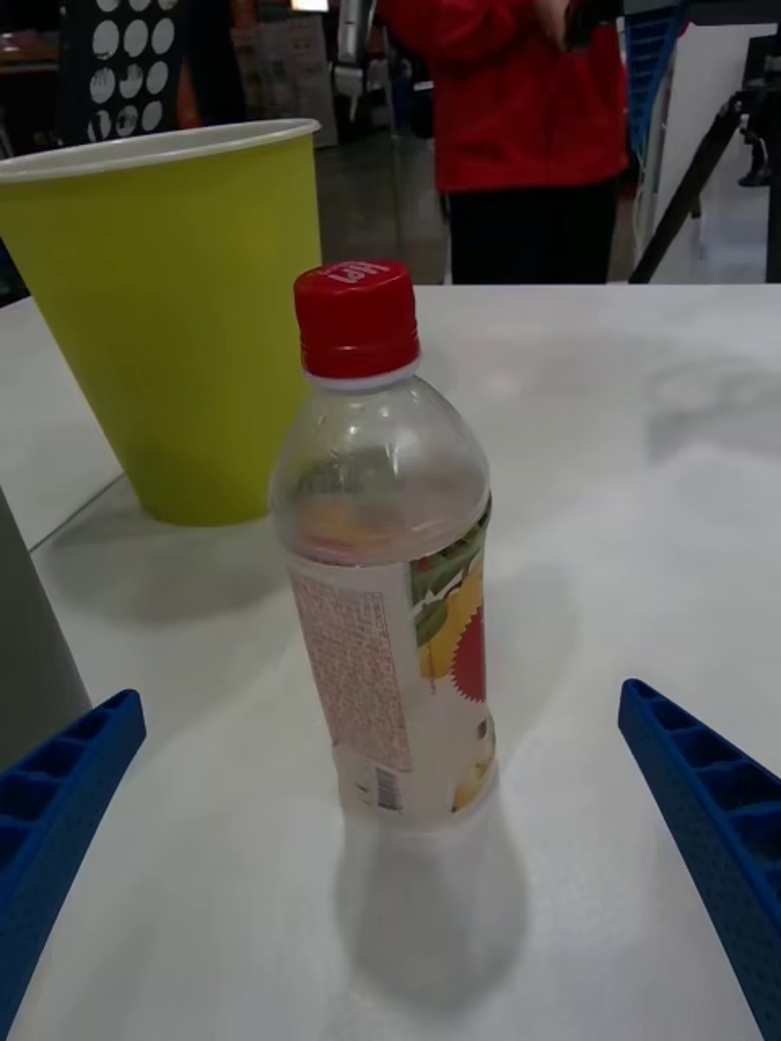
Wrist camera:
Depth to the green bin, please. Measure in meters. Just the number. 0.355
Depth to the plastic bottle, please. Measure in meters. Just the number. 0.174
To grasp the plastic bottle, what opening width is needed (meters)? Just the number. 0.059
